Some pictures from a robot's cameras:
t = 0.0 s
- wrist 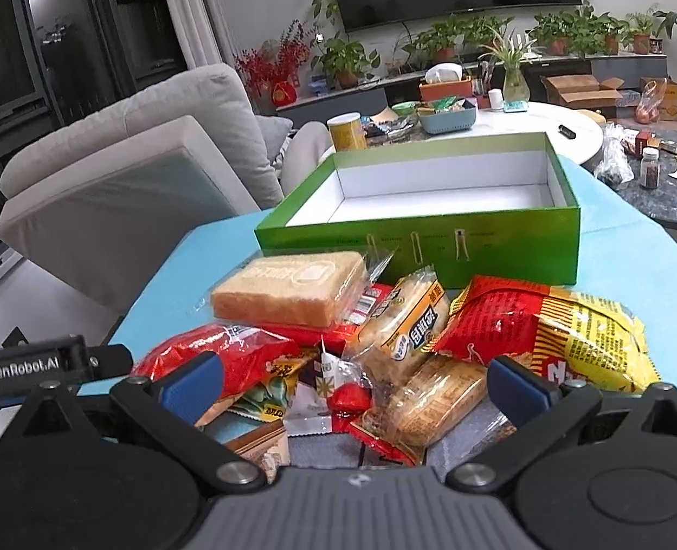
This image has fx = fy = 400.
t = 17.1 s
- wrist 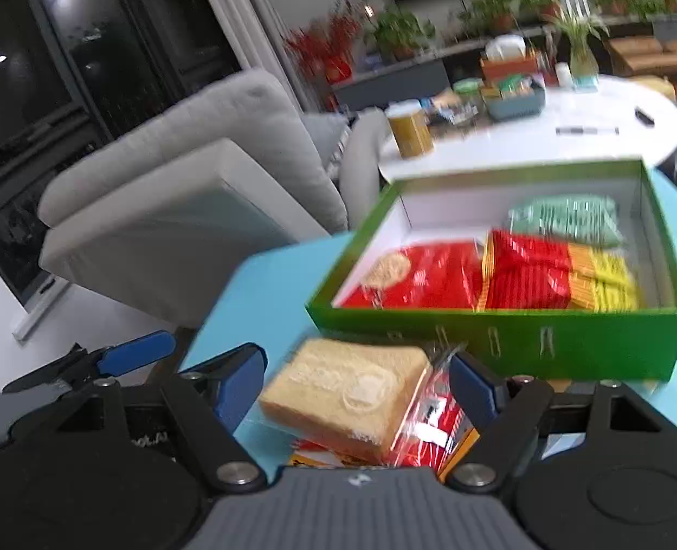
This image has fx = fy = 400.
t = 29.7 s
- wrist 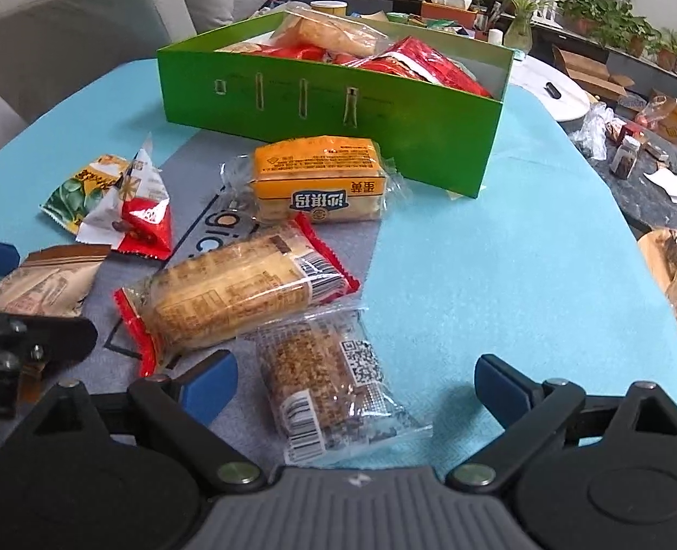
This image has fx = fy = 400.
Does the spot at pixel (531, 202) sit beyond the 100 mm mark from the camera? yep
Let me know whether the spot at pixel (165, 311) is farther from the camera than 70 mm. yep
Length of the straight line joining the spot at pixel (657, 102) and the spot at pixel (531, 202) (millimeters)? 2492 mm
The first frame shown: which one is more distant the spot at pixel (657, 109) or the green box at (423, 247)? the spot at pixel (657, 109)
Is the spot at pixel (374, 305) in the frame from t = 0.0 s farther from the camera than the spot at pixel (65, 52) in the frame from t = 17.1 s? nope
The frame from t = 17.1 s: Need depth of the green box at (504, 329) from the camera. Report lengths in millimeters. 237 mm
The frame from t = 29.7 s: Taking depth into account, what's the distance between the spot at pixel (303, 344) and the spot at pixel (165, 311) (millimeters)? 57 mm
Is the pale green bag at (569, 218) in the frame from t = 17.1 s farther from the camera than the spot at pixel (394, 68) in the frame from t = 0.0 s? nope
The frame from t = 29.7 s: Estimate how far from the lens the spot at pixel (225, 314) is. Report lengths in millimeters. 154 mm
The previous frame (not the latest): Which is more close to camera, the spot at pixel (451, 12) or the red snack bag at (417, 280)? the red snack bag at (417, 280)
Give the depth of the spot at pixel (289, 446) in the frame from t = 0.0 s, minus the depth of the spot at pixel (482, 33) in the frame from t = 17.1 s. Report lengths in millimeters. -1677 mm
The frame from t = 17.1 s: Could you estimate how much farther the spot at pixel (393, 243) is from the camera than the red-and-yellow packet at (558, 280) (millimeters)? 196 mm
